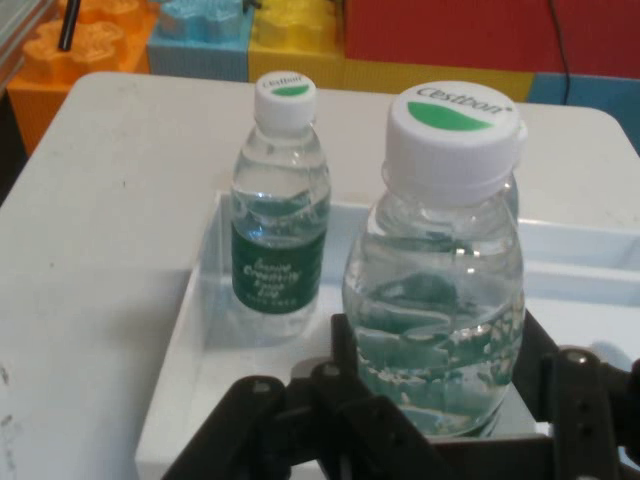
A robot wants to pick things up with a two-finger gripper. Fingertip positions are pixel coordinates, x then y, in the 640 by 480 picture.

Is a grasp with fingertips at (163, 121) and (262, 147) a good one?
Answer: No

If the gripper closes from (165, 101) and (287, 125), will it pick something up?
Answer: No

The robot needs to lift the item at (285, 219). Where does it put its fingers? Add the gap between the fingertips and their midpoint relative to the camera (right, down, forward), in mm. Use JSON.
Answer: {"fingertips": [[224, 131], [334, 153]], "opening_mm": 62, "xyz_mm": [-23, -53, 332]}

